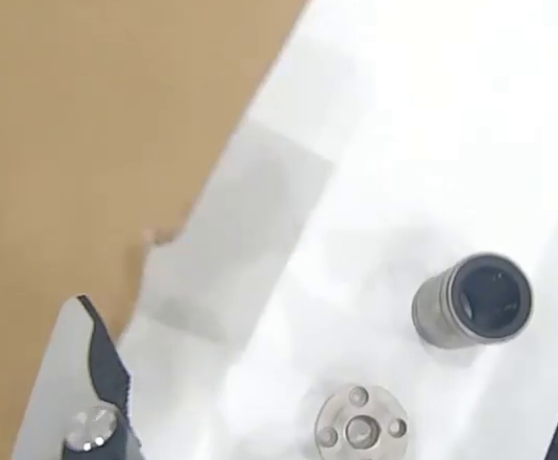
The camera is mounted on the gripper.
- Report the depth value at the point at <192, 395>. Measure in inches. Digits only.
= 12.1
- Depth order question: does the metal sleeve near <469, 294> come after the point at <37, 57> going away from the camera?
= Yes
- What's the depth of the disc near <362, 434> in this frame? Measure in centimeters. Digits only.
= 28.3
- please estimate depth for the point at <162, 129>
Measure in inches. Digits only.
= 6.3
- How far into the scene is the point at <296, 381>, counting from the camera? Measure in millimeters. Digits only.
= 309
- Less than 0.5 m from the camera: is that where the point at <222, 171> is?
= Yes
